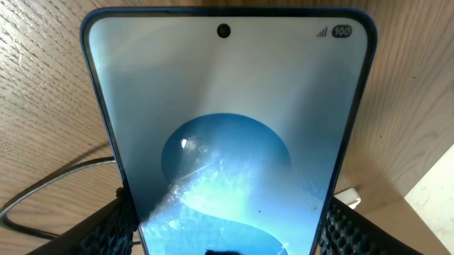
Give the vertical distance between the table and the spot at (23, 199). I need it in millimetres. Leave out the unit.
0
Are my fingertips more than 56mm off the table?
Yes
